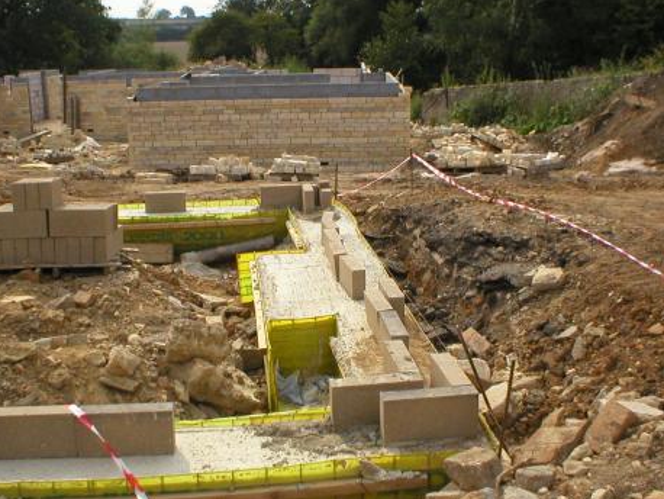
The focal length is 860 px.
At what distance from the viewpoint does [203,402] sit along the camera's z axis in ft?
21.3

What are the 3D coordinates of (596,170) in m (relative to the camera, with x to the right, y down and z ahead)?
(4.32, -1.29, 14.13)

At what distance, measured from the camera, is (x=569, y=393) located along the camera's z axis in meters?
5.82

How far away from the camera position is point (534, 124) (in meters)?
19.7

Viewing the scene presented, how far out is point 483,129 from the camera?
19.3 m

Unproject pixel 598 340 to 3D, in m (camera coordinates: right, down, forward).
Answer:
(1.93, 0.65, 6.29)

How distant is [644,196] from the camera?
10.9 metres

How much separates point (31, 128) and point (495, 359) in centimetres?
2032

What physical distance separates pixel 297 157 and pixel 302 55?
103 ft

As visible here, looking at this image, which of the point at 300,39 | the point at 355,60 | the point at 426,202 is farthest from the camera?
the point at 300,39

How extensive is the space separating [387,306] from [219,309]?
262cm

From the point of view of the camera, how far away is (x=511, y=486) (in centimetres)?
443

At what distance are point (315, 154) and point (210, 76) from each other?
217 inches

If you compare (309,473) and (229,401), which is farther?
(229,401)

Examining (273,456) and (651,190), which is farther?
(651,190)

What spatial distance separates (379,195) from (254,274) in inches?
166

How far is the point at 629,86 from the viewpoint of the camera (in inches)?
651

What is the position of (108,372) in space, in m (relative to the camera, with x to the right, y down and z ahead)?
(-1.60, 0.88, 6.14)

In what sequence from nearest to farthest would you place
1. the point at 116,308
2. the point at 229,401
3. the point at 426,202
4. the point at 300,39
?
the point at 229,401 → the point at 116,308 → the point at 426,202 → the point at 300,39

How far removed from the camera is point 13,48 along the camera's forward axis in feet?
133

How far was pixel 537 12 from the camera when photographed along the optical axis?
26.1m

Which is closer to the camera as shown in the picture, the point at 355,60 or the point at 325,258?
the point at 325,258

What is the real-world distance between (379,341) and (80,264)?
11.5 feet
